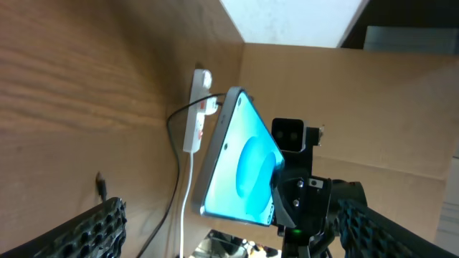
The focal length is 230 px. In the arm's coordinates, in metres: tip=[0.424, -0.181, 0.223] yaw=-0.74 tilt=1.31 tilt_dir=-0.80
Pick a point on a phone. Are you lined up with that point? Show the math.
Phone: at (232, 194)
Going straight down, the gripper lands: left of the image
Error right in the image ≈ 0.027 m
Error up in the image ≈ -0.018 m
Image right, in the arm's axes = (cos(yaw), sin(yaw)) = (cos(-0.74), sin(-0.74)) = (0.738, -0.674)
Image up, in the arm's axes = (-sin(yaw), cos(yaw)) = (0.674, 0.738)
Move = error right · image right + error up · image up = 0.027 · (0.738, -0.674) + (-0.018) · (0.674, 0.738) = (0.008, -0.031) m
Target = tip + move = (0.424, -0.181) + (0.008, -0.031) = (0.432, -0.212) m
Distance to move = √(0.008² + (-0.031)²) = 0.032 m
Lined up (within 0.02 m)? 0.032 ≥ 0.02, so no
